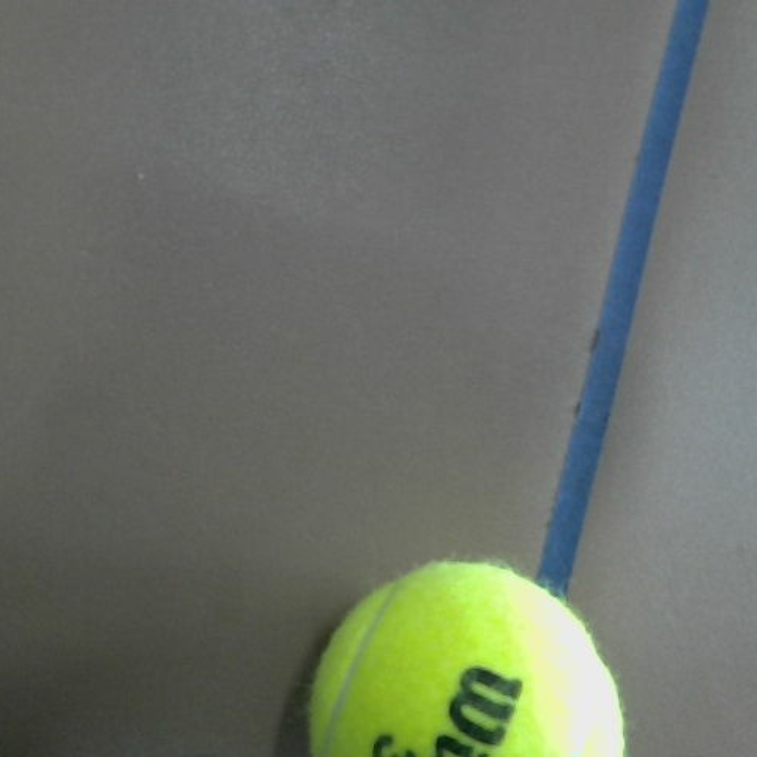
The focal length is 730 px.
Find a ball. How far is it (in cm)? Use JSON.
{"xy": [459, 661], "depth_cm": 13.9}
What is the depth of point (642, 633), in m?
0.212
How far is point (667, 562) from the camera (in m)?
0.214
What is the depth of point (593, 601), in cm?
20.9
